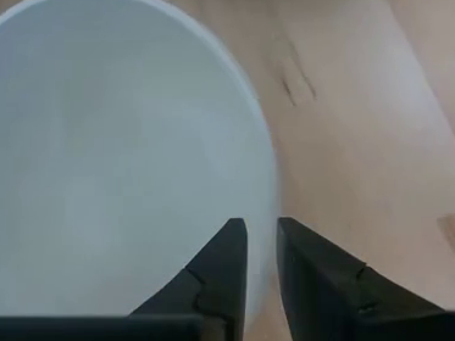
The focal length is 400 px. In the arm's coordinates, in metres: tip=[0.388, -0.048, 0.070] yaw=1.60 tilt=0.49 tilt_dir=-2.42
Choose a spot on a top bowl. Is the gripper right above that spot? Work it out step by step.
Top bowl: at (100, 156)
Where the gripper would land: (300, 205)
Error right in the picture ≈ -0.097 m
Error up in the picture ≈ 0.022 m
Picture right, in the arm's axes = (cos(yaw), sin(yaw)) = (cos(1.60), sin(1.60)) = (-0.029, 1.000)
Picture up, in the arm's axes = (-sin(yaw), cos(yaw)) = (-1.000, -0.029)
Move = error right × picture right + error up × picture up = -0.097 × (-0.029, 1.000) + 0.022 × (-1.000, -0.029) = (-0.019, -0.098) m
Goal = tip + move = (0.388, -0.048) + (-0.019, -0.098) = (0.369, -0.146) m
Length of the move = √((-0.019)² + (-0.098)²) = 0.100 m
Lined up (within 0.02 m)? 0.100 ≥ 0.02, so no
